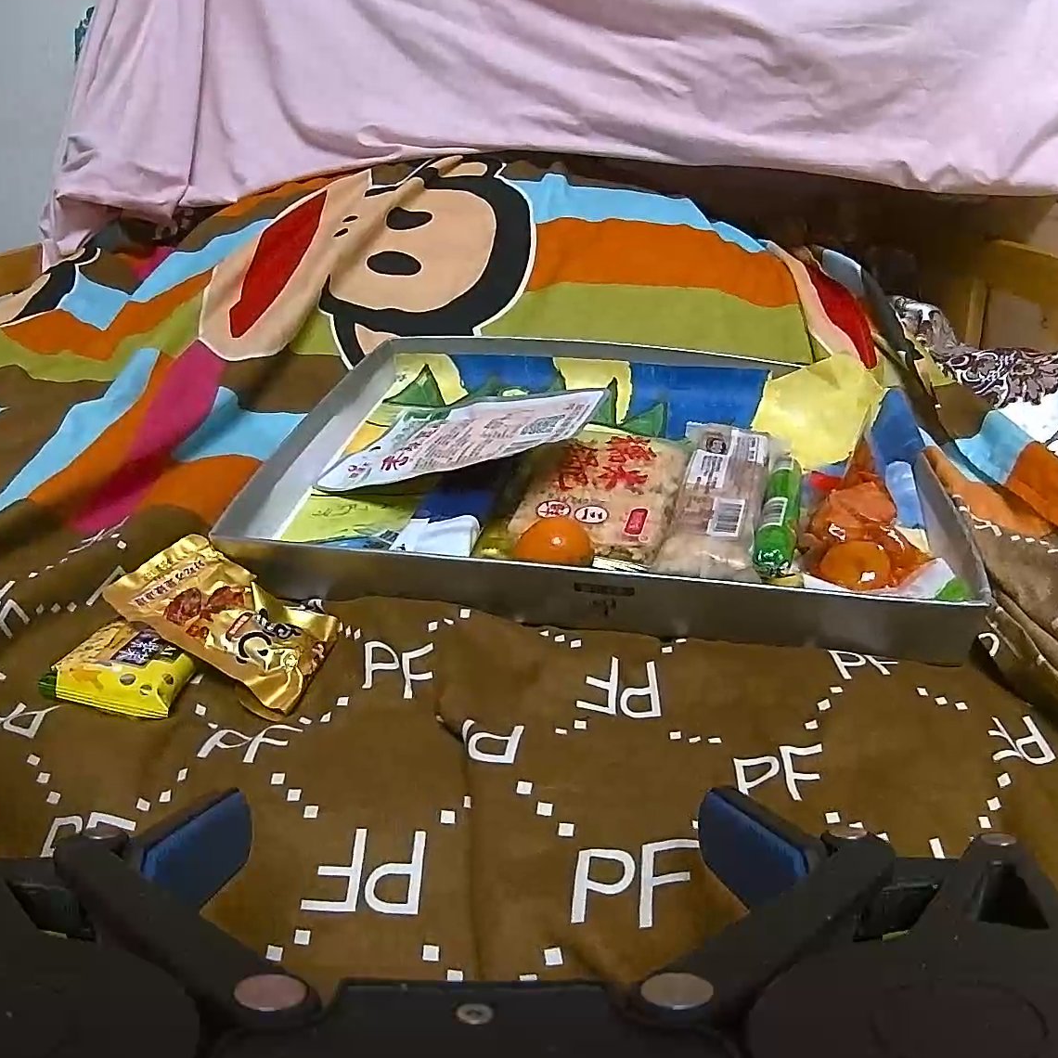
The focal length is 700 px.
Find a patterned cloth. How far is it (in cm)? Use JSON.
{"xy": [479, 795], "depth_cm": 20.4}
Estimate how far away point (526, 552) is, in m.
0.28
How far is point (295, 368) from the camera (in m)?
0.48
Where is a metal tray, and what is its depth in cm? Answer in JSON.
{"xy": [670, 607], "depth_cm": 26.6}
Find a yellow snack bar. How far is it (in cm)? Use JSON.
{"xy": [129, 670], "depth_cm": 24.1}
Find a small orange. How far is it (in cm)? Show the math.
Location: (557, 540)
Opposite edges: (520, 537), (592, 543)
Size in the image = √((592 - 520)² + (543 - 537)²) = 72 px
True size ≈ 3.0 cm
Depth = focal length · true size / size in the image = 700 · 3.0 / 72 = 29.2 cm
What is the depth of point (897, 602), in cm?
23.6
